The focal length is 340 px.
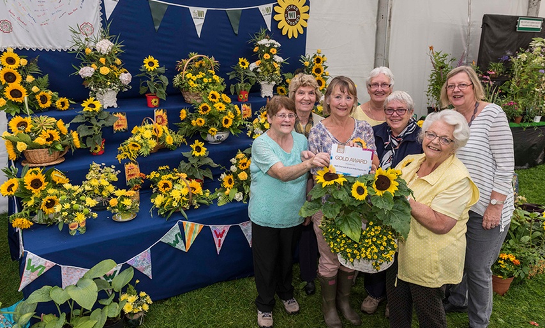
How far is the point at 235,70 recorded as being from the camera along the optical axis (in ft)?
12.8

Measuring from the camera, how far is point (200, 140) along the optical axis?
10.9ft

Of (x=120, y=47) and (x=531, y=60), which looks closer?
(x=120, y=47)

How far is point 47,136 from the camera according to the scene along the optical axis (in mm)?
2502

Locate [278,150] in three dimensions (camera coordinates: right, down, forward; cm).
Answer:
(4, -9, 216)

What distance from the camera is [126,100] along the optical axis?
3545 mm

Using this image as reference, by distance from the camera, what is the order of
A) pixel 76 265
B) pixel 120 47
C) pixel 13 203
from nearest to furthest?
pixel 76 265 < pixel 13 203 < pixel 120 47

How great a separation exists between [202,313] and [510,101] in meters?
6.36

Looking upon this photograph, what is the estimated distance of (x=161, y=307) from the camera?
103 inches

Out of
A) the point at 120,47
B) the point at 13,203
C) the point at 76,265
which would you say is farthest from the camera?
the point at 120,47

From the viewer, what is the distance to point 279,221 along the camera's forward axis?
2.23 m

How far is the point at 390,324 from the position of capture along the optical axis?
2092mm

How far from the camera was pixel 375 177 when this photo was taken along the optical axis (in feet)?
5.68

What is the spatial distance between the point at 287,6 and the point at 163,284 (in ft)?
11.0

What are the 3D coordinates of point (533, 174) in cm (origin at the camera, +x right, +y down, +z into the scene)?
(433, 18, 571)

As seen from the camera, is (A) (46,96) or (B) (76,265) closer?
(B) (76,265)

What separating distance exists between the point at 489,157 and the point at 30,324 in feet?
9.97

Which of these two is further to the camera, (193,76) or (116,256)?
(193,76)

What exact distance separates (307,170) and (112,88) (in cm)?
203

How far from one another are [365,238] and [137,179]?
182 cm

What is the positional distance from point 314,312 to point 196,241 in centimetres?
106

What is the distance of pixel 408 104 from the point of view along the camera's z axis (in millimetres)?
2136

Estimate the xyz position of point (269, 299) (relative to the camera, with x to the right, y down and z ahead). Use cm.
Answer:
(-2, 96, 244)
